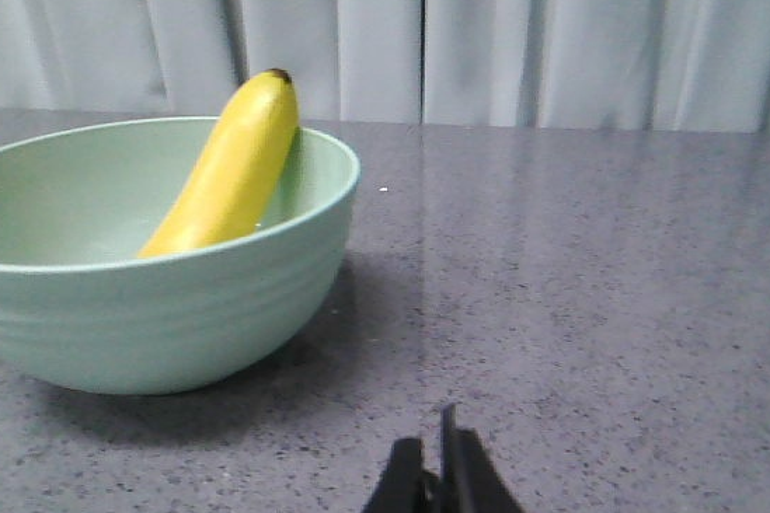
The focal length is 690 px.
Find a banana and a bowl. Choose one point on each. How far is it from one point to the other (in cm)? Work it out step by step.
Banana: at (222, 202), depth ~ 35.8 cm
Bowl: at (84, 316), depth ~ 25.3 cm
Offset in the image plane ~ 5.9 cm
Depth offset = 35.8 - 25.3 = 10.5 cm
Straight-line distance = sqrt(offset in the image plane**2 + depth offset**2) = sqrt(5.9**2 + 10.5**2) = 12.0 cm
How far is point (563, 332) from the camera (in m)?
0.379
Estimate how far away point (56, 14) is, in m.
0.730
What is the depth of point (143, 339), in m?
0.264
